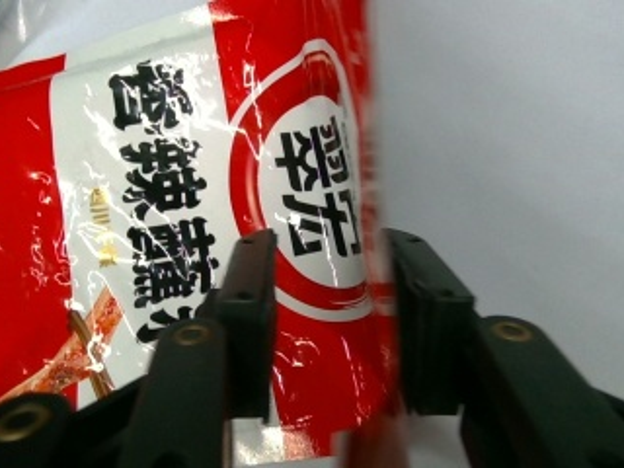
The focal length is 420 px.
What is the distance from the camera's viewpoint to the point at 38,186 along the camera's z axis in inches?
5.27

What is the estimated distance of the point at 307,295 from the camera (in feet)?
0.373

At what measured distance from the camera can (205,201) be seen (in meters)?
0.136

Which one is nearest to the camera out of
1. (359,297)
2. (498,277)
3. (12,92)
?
(359,297)

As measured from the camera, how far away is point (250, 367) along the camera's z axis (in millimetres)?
75

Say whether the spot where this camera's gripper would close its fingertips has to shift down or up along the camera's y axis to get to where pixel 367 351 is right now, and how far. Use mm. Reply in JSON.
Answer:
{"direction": "down", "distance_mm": 17}

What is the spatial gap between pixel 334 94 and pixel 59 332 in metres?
0.112

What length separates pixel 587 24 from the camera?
130 millimetres

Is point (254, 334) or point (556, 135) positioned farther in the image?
point (556, 135)

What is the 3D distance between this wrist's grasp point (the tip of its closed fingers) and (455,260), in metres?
0.039

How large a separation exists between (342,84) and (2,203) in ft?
0.378

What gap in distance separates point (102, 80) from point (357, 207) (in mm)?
103

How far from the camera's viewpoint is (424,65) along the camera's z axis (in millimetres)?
137

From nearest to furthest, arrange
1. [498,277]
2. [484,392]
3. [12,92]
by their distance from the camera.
1. [484,392]
2. [498,277]
3. [12,92]

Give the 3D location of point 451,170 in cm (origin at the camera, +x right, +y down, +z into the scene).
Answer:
(4.1, -1.9, 12.8)

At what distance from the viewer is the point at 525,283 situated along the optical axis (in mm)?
118

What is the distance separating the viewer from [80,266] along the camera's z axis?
5.19 inches

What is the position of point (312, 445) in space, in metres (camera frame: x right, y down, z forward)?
(0.000, 0.052, 0.103)

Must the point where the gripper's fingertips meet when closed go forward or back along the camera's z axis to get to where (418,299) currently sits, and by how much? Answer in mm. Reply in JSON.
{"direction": "back", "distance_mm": 38}

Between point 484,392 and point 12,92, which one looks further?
point 12,92

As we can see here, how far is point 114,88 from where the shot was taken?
0.468ft

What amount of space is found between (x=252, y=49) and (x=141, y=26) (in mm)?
51

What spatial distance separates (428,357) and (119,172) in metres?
0.113

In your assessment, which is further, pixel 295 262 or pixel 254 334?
pixel 295 262

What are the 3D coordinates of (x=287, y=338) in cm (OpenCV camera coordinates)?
(-0.6, 2.7, 11.1)

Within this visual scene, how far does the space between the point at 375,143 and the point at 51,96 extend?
4.37 inches

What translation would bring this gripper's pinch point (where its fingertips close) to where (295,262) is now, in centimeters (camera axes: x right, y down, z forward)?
(-0.8, -0.1, 0.1)
